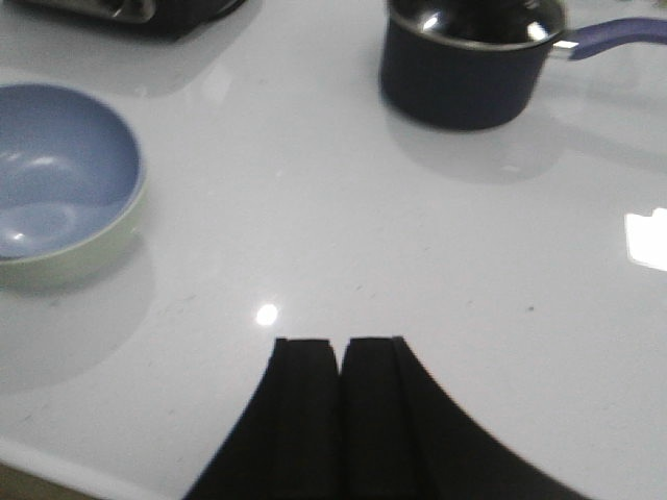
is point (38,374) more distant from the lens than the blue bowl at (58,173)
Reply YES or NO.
NO
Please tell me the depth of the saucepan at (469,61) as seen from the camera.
about 17.8 in
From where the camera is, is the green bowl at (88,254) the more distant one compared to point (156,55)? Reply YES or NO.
NO
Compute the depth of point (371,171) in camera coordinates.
about 18.3 in
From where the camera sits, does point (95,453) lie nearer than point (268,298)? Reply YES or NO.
YES
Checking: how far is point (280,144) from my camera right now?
about 19.0 in
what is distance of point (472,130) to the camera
about 20.3 in
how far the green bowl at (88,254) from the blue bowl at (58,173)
about 4.4 in
